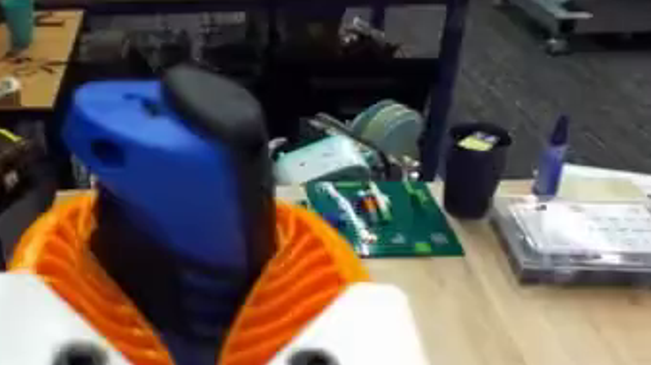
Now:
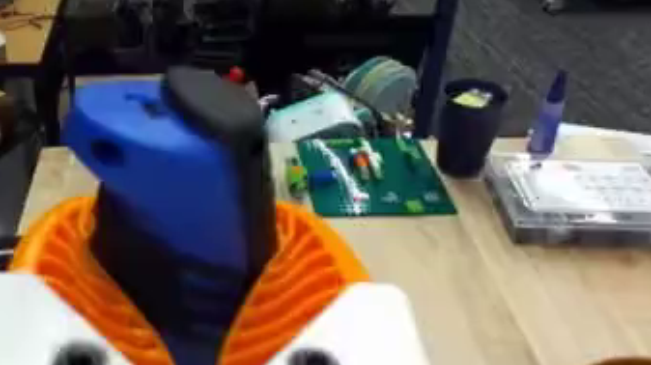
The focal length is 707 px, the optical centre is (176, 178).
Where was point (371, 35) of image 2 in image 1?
[377, 78]
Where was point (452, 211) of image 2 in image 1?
[460, 252]
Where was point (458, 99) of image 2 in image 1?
[464, 142]
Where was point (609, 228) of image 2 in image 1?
[614, 269]
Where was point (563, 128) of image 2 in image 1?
[567, 170]
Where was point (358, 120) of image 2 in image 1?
[365, 163]
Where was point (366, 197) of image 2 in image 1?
[374, 239]
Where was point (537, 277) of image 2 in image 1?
[545, 317]
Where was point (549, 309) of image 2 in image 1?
[557, 350]
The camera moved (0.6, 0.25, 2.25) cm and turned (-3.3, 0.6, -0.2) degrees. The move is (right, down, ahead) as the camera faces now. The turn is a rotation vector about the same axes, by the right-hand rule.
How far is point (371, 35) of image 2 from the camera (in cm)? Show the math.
Match in image 1: (377, 78)
Lens distortion: small
With the camera's turn undone = (377, 78) rotated by (3.3, -0.6, 0.2) degrees = (371, 37)
Shift in y = 37 - 35 = 2 px, too small to triangulate
Estimated depth: about 229.4 cm
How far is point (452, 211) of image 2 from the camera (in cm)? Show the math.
Match in image 1: (460, 252)
Lens distortion: small
With the camera's turn undone = (460, 252) rotated by (3.3, -0.6, 0.2) degrees = (450, 212)
Shift in x = 450 - 452 = -2 px, too small to triangulate
Estimated depth: about 82.7 cm
